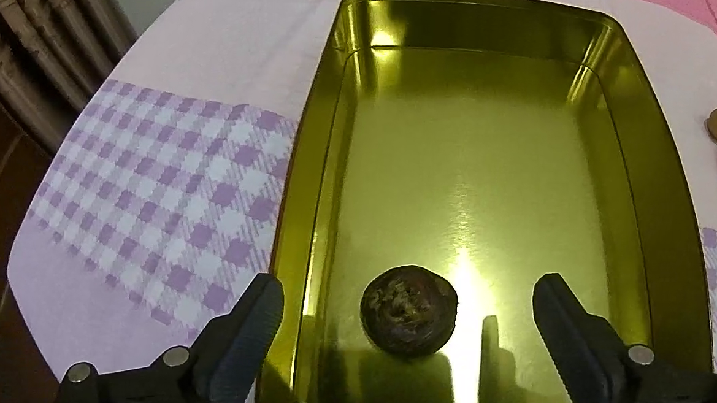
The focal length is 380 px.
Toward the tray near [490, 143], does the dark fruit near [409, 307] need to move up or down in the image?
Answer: up
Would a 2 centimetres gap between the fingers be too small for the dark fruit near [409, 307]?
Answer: yes
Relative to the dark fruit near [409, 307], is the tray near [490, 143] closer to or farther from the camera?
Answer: farther
